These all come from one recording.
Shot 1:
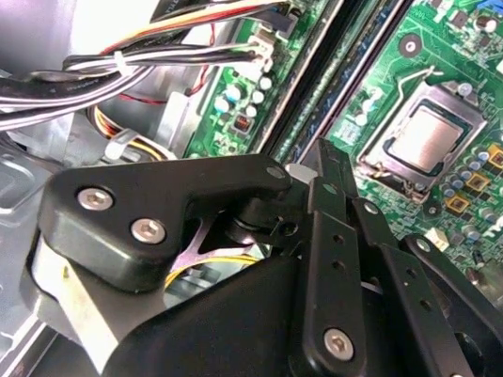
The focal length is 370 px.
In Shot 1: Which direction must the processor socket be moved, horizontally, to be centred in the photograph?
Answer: left
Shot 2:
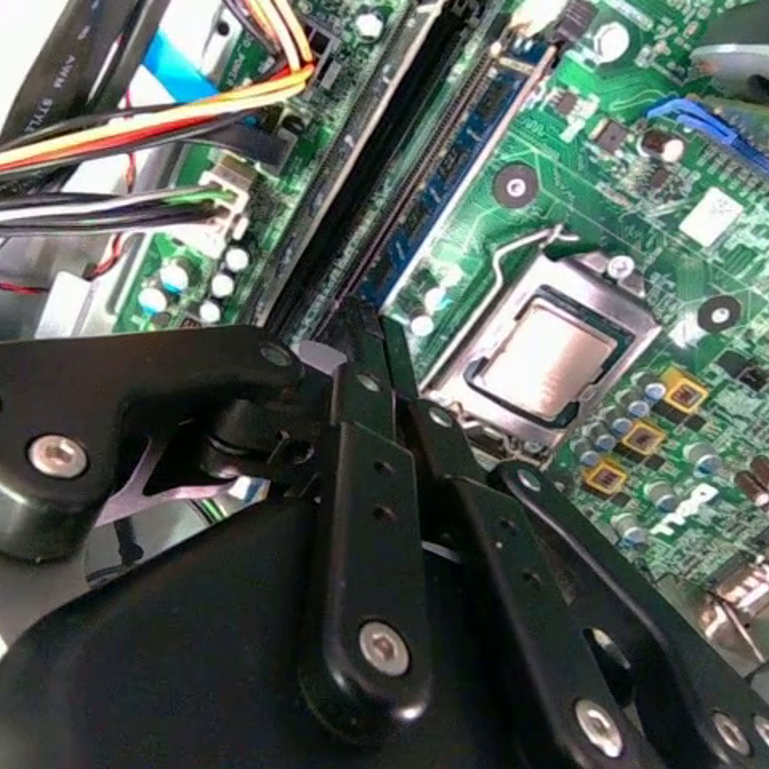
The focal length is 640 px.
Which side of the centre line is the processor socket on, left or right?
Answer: right
